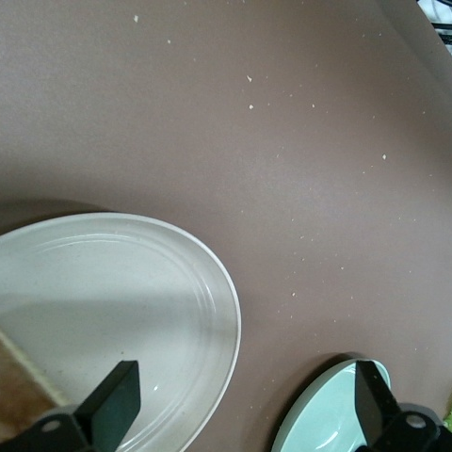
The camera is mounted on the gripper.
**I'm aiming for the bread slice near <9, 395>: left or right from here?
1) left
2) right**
1) left

